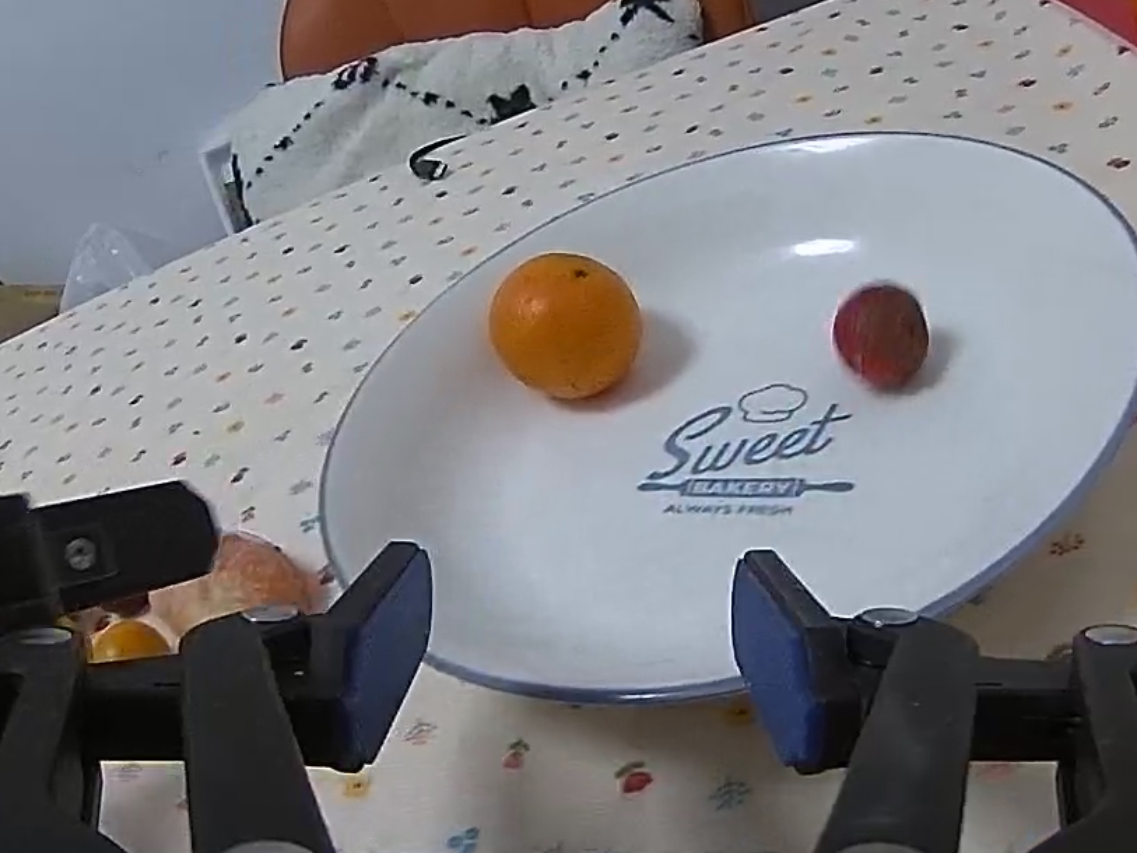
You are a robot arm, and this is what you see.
the small orange near (565, 319) physical width ... 4.3 cm
the red fruit near (877, 325) physical width ... 2.6 cm
measured distance the small orange near (565, 319) to the white plate near (582, 540) ... 6.3 cm
